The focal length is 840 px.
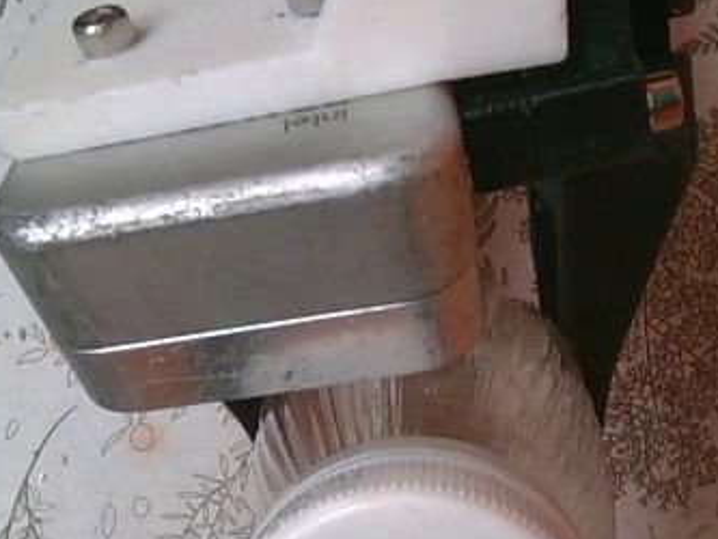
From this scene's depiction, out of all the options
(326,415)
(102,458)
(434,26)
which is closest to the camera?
(434,26)

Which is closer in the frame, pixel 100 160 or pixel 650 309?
pixel 100 160

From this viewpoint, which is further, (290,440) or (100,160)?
(290,440)

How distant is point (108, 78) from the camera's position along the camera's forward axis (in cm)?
7.5

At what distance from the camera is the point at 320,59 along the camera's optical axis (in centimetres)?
7.1

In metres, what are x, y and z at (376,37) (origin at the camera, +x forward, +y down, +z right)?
(0.070, -0.019, 0.001)

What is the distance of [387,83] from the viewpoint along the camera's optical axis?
72 millimetres

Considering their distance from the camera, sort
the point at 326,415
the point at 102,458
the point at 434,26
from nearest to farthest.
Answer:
the point at 434,26
the point at 326,415
the point at 102,458

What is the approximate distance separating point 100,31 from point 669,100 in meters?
0.050

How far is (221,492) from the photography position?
0.269 meters

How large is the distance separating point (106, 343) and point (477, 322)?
34mm

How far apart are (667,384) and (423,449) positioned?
0.738ft

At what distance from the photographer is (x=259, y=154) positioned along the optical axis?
69mm

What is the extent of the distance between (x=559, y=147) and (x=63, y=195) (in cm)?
4.2

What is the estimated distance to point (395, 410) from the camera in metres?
0.090

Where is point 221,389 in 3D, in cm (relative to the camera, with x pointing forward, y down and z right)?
(7.9, 1.1, -1.3)

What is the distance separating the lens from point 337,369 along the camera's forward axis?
78mm

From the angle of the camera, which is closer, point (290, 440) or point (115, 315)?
point (115, 315)

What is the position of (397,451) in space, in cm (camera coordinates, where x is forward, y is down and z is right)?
(7.8, 1.7, 0.4)

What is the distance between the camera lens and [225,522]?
10.52 inches

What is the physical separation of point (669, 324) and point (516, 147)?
23.0 cm

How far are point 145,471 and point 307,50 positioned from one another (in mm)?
225

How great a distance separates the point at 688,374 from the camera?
28.0 cm
